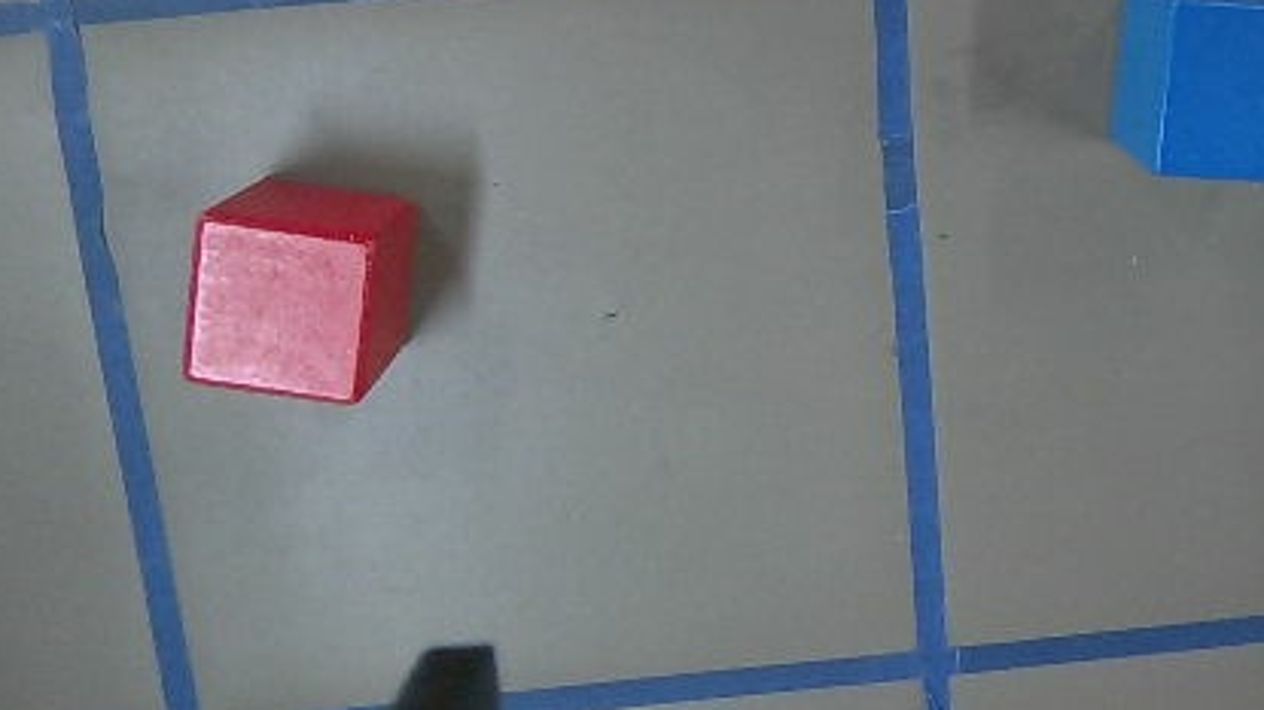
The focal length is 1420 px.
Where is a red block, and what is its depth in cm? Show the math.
Pixel: (300, 297)
Opposite edges: (194, 274), (408, 304)
Span in the image = sqrt((408 - 194)**2 + (304 - 274)**2) = 216 px
Real span ~ 6.1 cm
Depth = focal length * real span / span in the image = 1420 * 6.1 / 216 = 40.1 cm
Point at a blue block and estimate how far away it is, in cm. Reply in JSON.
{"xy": [1225, 80], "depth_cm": 38.4}
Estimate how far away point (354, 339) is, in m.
0.386
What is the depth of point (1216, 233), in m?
0.444
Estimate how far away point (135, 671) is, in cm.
45.8
